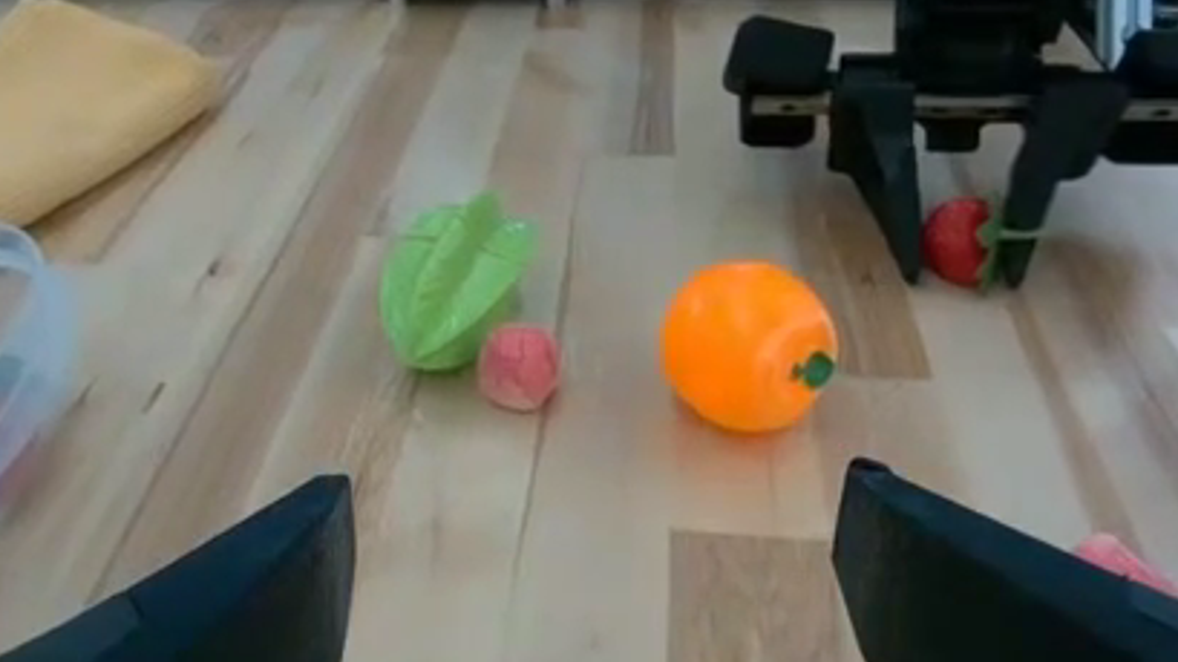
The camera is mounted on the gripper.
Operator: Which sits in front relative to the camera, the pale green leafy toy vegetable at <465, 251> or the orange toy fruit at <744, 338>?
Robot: Looking at the pale green leafy toy vegetable at <465, 251> and the orange toy fruit at <744, 338>, the camera sits closer to the orange toy fruit.
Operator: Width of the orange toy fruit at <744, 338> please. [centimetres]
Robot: The width of the orange toy fruit at <744, 338> is 5.4 centimeters.
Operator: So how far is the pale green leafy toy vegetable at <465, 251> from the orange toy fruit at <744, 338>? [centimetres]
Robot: A straight line from the pale green leafy toy vegetable at <465, 251> to the orange toy fruit at <744, 338> would be 10.6 centimeters long.
